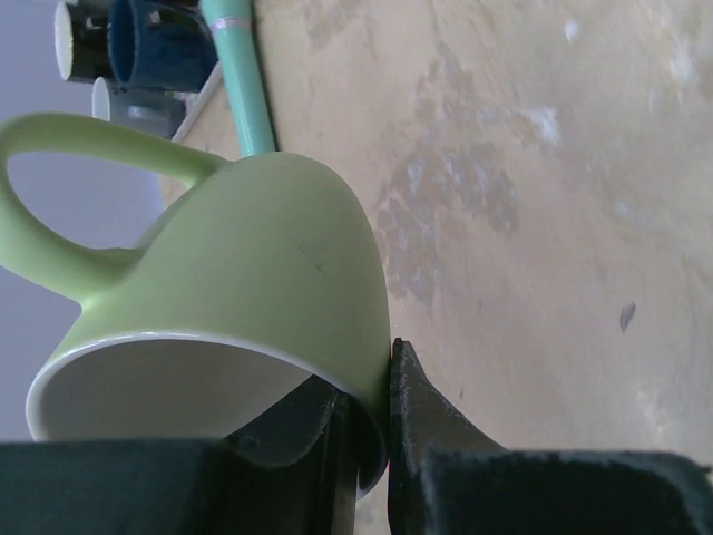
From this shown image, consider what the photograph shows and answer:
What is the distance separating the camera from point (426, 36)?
31.2cm

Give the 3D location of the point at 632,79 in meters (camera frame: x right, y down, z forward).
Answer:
(0.132, -0.090, 0.216)

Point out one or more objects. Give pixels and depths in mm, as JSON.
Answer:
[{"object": "mug", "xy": [246, 256], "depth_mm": 108}]

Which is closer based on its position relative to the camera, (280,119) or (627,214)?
(627,214)

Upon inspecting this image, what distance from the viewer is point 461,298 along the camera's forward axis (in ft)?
1.014

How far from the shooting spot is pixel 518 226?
27.2cm

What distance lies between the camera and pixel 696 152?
19.8 cm

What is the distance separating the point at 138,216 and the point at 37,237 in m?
0.691

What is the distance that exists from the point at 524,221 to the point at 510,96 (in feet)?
0.236

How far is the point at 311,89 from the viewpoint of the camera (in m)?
0.416

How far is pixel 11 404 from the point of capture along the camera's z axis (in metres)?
0.570

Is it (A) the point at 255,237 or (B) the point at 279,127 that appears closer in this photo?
(A) the point at 255,237

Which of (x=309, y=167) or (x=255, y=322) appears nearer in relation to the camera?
(x=255, y=322)

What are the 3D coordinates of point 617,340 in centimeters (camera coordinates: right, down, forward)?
(13.4, 3.7, 23.2)

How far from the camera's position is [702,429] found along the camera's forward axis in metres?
0.205

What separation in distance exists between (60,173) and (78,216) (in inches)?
2.66

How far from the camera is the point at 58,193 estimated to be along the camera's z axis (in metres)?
0.685

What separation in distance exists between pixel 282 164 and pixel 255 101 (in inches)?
13.45
